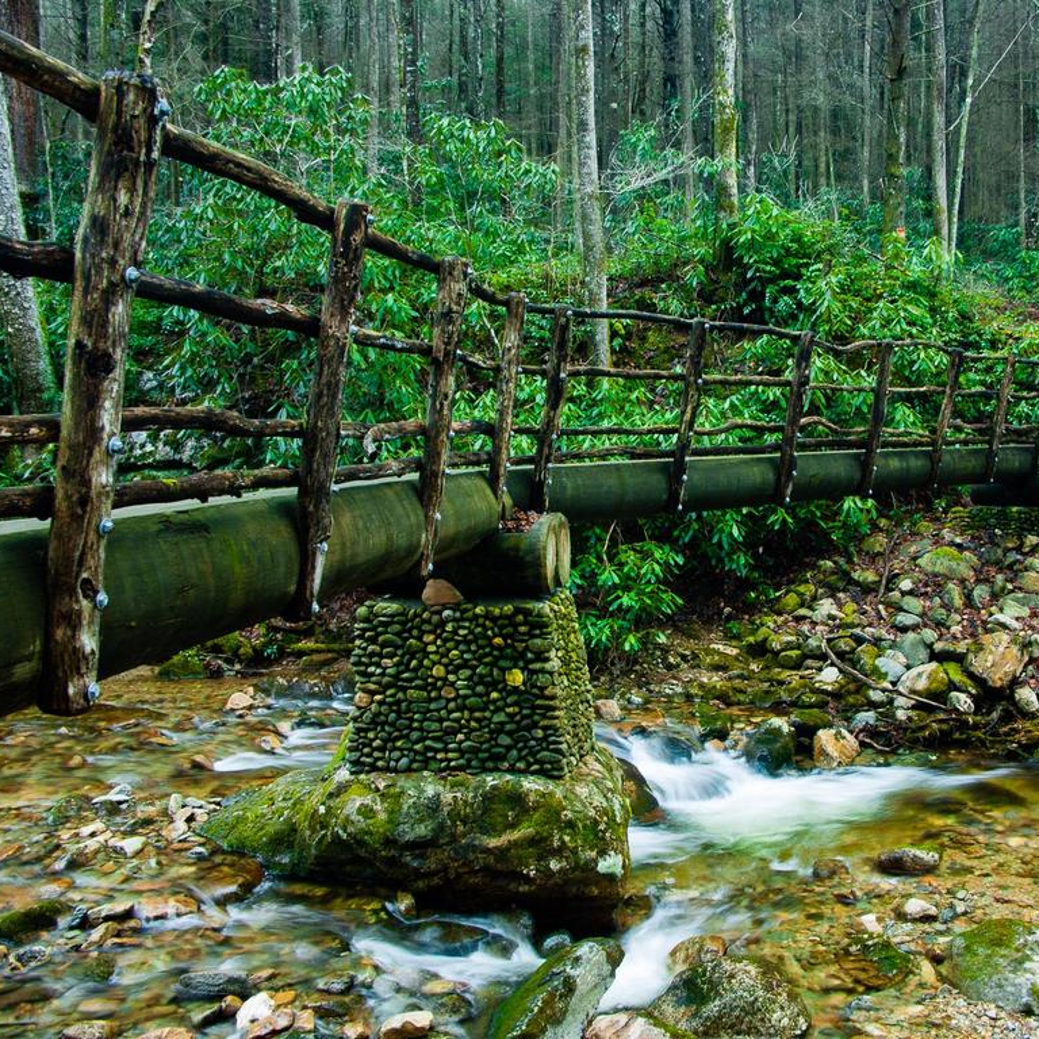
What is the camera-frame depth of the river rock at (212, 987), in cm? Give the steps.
Opposite edges: (175, 985), (250, 985)
Physical size parallel to the image plane: about 37.7 cm
Apparent size = 250 - 175 = 75 px
Focal length: about 960 px
Depth = focal length * physical size / apparent size = 960 * 37.7 / 75 = 482.6 cm
